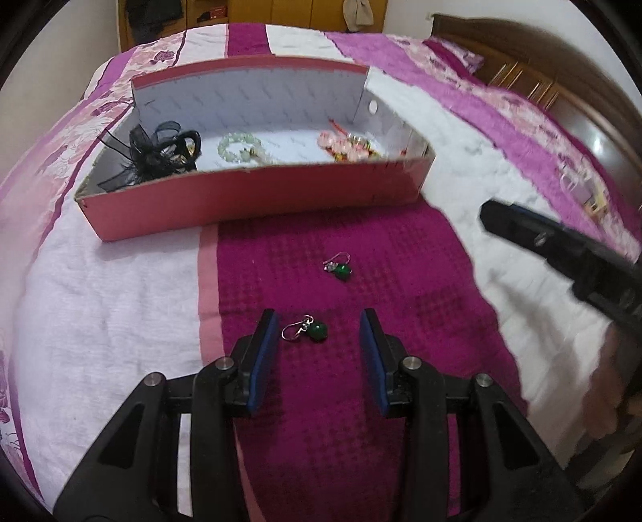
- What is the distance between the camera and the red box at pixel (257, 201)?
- The depth of the red box at pixel (257, 201) is 15.0 cm.
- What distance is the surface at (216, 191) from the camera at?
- The scene depth at the surface at (216, 191) is 13.4 cm.
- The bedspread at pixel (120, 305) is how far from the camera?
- The z-distance from the camera to the bedspread at pixel (120, 305) is 11.2 cm.
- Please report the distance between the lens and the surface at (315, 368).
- Relative to the camera, the surface at (315, 368) sits at a depth of 11.2 cm.
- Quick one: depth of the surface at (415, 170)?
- From where the picture was taken, the surface at (415, 170) is about 16.7 cm away.
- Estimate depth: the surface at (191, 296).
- From the viewpoint of this photo, the surface at (191, 296) is 12.5 cm away.
